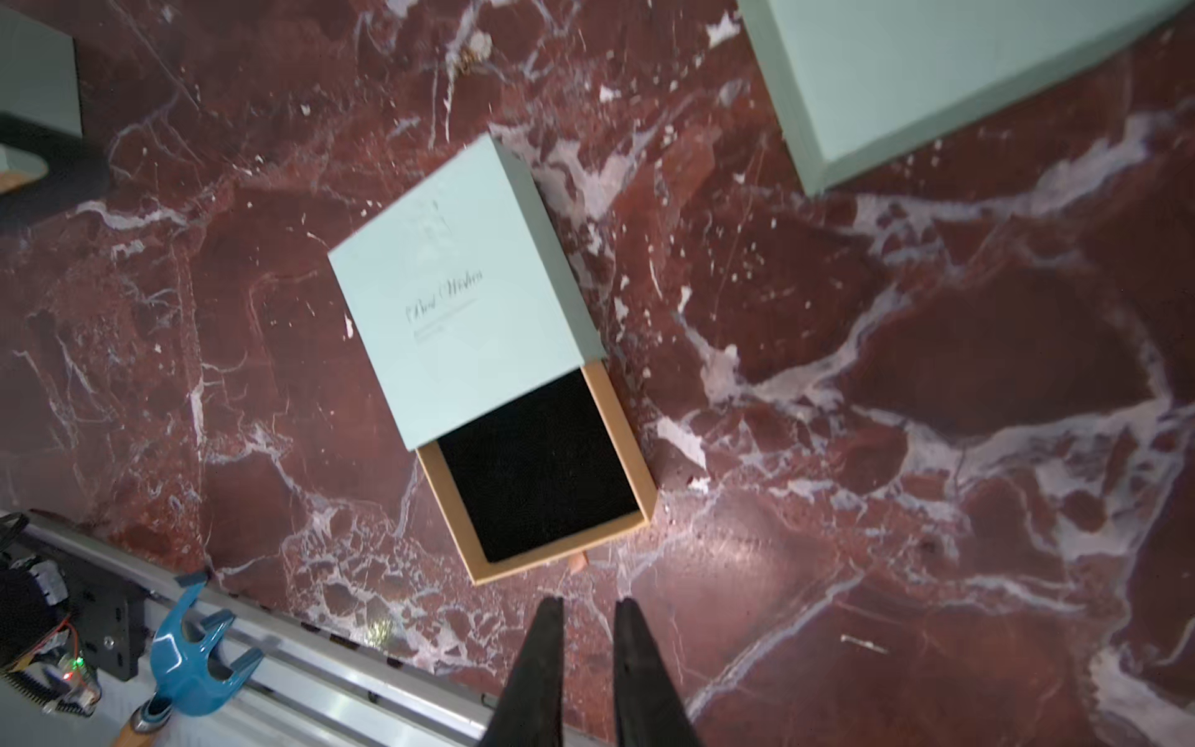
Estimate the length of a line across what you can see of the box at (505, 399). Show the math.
True size ≈ 15.8 cm
Opposite edges: (416, 186), (570, 553)
Size in pixels = sqrt((570 - 416)^2 + (553 - 186)^2) = 398 px
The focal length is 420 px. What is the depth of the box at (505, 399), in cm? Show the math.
Depth = focal length * true size / size in pixels = 420 * 15.8 / 398 = 16.7 cm
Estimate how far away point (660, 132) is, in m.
0.180
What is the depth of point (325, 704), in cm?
26.9
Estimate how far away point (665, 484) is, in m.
0.193
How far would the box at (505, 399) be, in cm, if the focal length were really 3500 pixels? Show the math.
Depth = focal length * true size / size in pixels = 3500 * 15.8 / 398 = 138.9 cm
